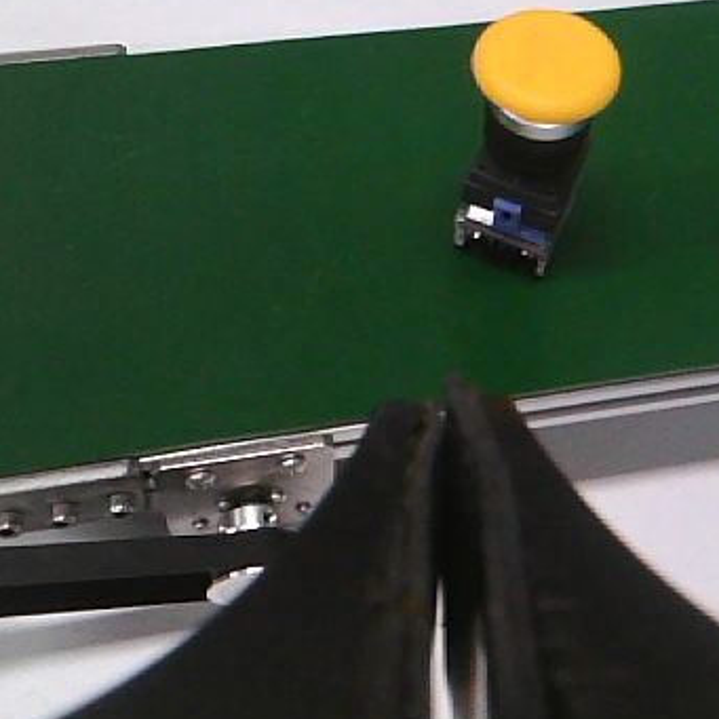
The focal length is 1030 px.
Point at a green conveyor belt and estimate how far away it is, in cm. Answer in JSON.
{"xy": [144, 254], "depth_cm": 31.3}
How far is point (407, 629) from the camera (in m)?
0.074
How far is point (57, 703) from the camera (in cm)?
30.7
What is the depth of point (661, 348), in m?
0.305
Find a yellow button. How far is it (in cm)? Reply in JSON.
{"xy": [547, 64], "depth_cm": 25.6}
